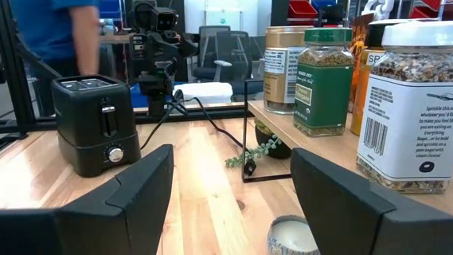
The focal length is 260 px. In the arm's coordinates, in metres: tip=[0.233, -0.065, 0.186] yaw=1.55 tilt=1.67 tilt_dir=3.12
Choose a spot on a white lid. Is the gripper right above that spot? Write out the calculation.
White lid: at (441, 33)
Where the gripper would land: below the image
Error right in the image ≈ 0.116 m
Error up in the image ≈ 0.045 m
Image right, in the arm's axes = (cos(yaw), sin(yaw)) = (cos(1.55), sin(1.55)) = (0.021, 1.000)
Image up, in the arm's axes = (-sin(yaw), cos(yaw)) = (-1.000, 0.021)
Move = error right × image right + error up × image up = 0.116 × (0.021, 1.000) + 0.045 × (-1.000, 0.021) = (-0.043, 0.117) m
Goal = tip + move = (0.233, -0.065) + (-0.043, 0.117) = (0.190, 0.052) m
Length of the move = √((-0.043)² + 0.117²) = 0.125 m
Lined up (within 0.02 m)? 0.125 ≥ 0.02, so no
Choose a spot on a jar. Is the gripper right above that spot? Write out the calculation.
Jar: at (326, 58)
Where the gripper would land: below the image
Error right in the image ≈ 0.099 m
Error up in the image ≈ 0.147 m
Image right, in the arm's axes = (cos(yaw), sin(yaw)) = (cos(1.55), sin(1.55)) = (0.021, 1.000)
Image up, in the arm's axes = (-sin(yaw), cos(yaw)) = (-1.000, 0.021)
Move = error right × image right + error up × image up = 0.099 × (0.021, 1.000) + 0.147 × (-1.000, 0.021) = (-0.145, 0.102) m
Goal = tip + move = (0.233, -0.065) + (-0.145, 0.102) = (0.088, 0.037) m
Length of the move = √((-0.145)² + 0.102²) = 0.177 m
Lined up (within 0.02 m)? 0.177 ≥ 0.02, so no
